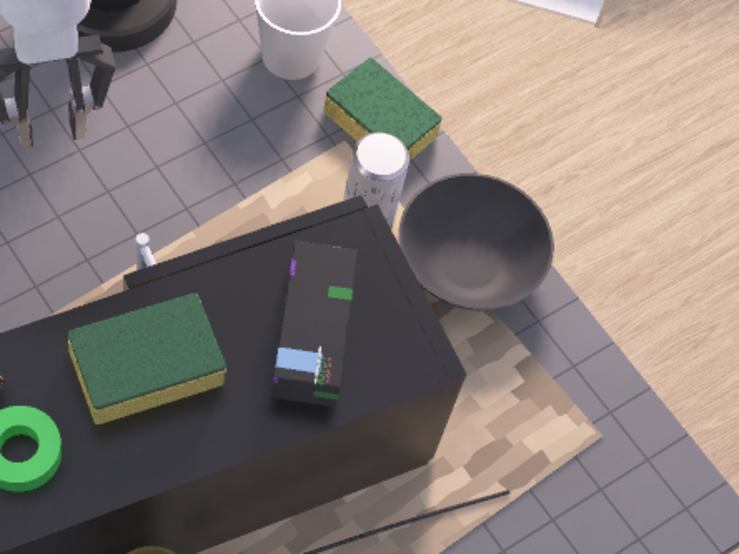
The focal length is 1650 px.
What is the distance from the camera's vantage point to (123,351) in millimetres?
1308

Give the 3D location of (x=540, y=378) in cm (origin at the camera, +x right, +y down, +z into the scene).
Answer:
(16.2, 9.7, 158.6)

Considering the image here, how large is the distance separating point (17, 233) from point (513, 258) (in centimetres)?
48.7

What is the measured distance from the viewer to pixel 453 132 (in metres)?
2.750

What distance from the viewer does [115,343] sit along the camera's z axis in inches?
51.61

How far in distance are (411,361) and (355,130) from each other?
0.380 m

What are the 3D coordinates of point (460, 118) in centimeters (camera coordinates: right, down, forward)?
(15.1, -26.3, 276.5)

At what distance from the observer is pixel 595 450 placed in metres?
1.559

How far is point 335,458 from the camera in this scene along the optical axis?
55.21 inches

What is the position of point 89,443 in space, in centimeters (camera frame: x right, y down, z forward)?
(-22.3, 13.2, 130.5)

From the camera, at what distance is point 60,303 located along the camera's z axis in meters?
1.566

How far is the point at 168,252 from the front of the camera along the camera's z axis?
160.4 cm

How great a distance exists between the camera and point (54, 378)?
52.29 inches

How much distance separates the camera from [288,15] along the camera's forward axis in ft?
5.662
